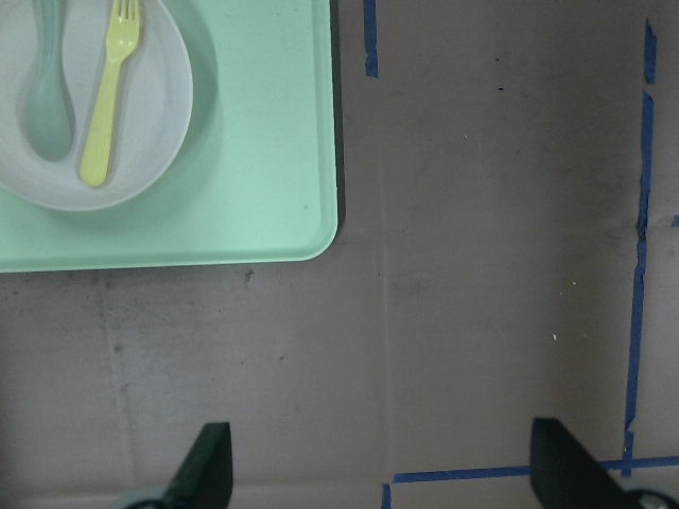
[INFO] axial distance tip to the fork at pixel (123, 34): 24.8 centimetres.
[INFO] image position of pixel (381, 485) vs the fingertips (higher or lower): Lower.
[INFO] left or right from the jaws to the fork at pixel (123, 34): Left.
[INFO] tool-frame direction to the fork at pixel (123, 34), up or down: Up.
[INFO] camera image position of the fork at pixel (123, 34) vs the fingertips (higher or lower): Higher.
